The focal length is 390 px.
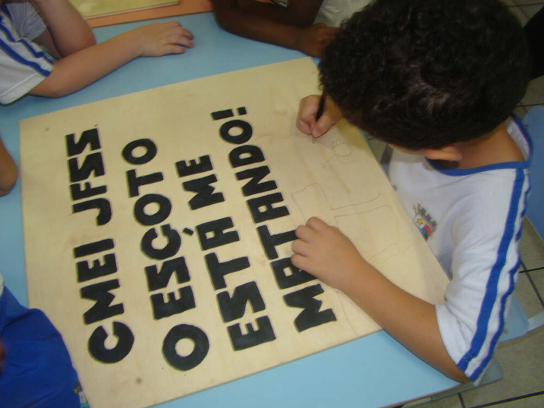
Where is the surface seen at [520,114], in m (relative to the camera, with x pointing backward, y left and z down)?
(-1.56, -1.01, -0.36)

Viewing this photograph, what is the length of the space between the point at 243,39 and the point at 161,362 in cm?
72

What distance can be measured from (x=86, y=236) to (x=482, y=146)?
2.17 feet

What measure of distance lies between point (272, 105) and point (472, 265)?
47cm

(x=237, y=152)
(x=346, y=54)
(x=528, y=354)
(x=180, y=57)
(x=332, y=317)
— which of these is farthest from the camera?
(x=528, y=354)

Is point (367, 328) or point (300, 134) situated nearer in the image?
point (367, 328)

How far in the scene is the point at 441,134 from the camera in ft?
1.68

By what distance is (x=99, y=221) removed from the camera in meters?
0.65

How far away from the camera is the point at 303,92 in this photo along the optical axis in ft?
2.67

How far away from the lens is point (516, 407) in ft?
3.59

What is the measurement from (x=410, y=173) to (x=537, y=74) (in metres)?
0.77

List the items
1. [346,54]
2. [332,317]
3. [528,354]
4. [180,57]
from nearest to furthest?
[346,54]
[332,317]
[180,57]
[528,354]

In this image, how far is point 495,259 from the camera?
54cm

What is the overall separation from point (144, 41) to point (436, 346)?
0.82m

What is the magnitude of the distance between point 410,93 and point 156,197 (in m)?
0.44

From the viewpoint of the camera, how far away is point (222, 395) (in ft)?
1.71

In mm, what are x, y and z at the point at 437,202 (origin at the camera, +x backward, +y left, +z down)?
(-709, -304, -2)

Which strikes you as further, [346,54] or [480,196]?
[480,196]

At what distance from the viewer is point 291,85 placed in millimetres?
824

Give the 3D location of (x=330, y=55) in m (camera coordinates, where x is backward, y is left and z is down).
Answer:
(-0.53, -0.08, -0.20)

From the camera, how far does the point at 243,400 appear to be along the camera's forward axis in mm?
519

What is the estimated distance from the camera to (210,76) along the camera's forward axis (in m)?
0.83

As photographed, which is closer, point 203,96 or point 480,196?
point 480,196
